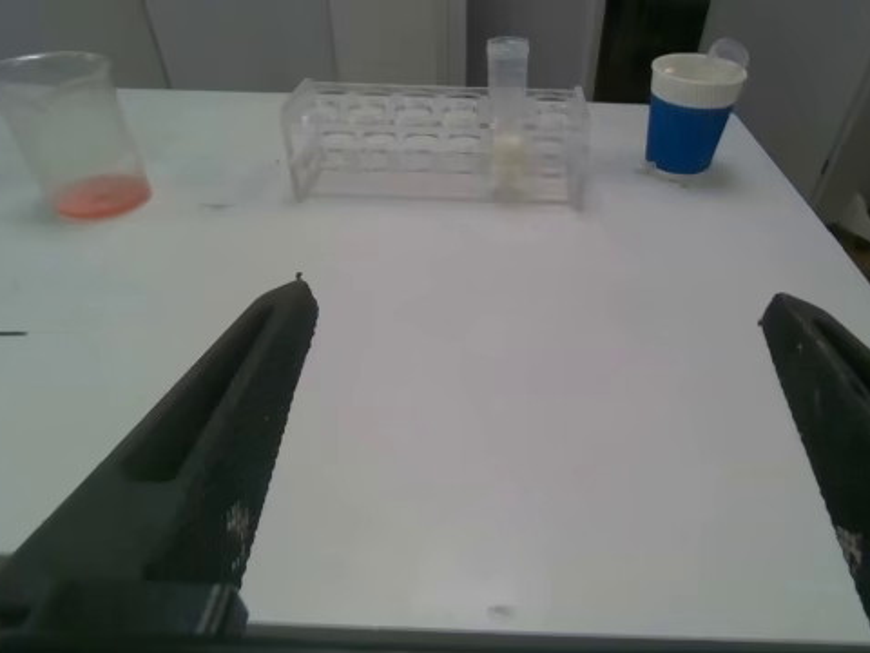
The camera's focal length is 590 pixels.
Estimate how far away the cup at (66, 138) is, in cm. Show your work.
Physical size ≈ 12.0 cm
Edge pixels: (40, 56), (93, 218)
Size in pixels = √((93 − 40)² + (218 − 56)²) = 170 px
Distance = focal length × physical size ÷ size in pixels = 590 × 12.0 ÷ 170 = 41.6 cm
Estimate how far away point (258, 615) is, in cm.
23.7
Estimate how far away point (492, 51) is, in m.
0.44
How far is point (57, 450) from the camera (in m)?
0.29
